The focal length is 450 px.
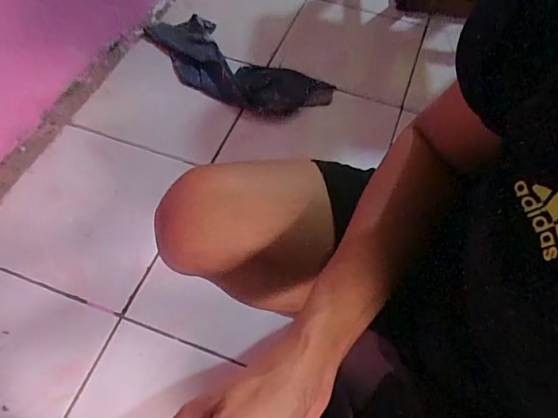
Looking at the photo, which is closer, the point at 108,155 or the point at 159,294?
the point at 159,294

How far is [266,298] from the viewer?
1.314ft

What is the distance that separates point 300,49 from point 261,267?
0.926m

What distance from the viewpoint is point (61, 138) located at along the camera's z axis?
2.755 ft

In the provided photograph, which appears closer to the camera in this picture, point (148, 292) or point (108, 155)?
point (148, 292)

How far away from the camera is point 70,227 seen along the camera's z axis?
29.94 inches

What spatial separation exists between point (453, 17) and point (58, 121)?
0.987m

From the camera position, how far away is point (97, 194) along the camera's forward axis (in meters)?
0.802

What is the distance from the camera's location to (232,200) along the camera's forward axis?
366mm

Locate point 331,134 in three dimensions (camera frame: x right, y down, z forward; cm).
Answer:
(11.8, -16.8, 102.4)

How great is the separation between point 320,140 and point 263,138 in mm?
137

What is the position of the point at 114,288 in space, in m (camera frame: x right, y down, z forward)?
(-0.260, 0.126, 0.711)

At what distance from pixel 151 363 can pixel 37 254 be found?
0.269m

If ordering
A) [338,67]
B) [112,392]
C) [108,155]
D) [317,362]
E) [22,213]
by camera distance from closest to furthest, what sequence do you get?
[317,362] → [112,392] → [22,213] → [108,155] → [338,67]

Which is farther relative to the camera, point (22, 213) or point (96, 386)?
point (22, 213)

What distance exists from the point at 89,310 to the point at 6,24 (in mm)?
547

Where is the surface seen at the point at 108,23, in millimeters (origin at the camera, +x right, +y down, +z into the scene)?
(-383, -417, 1017)

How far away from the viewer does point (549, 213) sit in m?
0.214

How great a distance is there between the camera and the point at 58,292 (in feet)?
2.258

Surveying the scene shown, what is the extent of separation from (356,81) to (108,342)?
1050 mm

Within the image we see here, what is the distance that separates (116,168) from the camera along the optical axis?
828 mm

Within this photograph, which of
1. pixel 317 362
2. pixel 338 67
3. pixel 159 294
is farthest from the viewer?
pixel 338 67

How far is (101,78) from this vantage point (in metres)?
0.967
